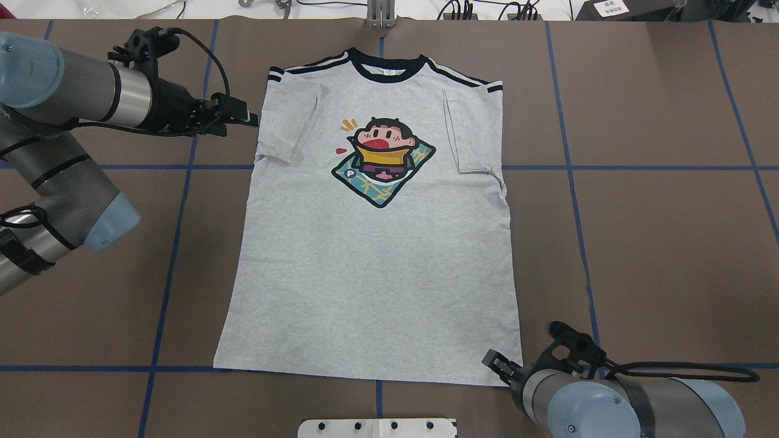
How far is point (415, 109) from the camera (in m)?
0.949
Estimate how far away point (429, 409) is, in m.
0.736
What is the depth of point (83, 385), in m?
0.738
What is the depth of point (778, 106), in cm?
97.2
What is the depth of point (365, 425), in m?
0.709
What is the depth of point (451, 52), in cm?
101.8
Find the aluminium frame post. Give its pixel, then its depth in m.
(381, 13), 0.992 m
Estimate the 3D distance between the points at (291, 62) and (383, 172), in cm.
35.7
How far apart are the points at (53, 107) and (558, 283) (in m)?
0.818
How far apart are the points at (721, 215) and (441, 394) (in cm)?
67.5
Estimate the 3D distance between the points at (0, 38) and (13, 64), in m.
0.034
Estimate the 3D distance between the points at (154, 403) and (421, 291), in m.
0.504
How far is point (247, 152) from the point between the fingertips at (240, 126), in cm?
18.8
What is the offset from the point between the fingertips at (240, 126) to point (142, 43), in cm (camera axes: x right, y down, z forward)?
-7.8, -8.0, -15.1
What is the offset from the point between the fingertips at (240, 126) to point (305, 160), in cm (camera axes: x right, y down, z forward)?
7.6, 3.3, 17.5
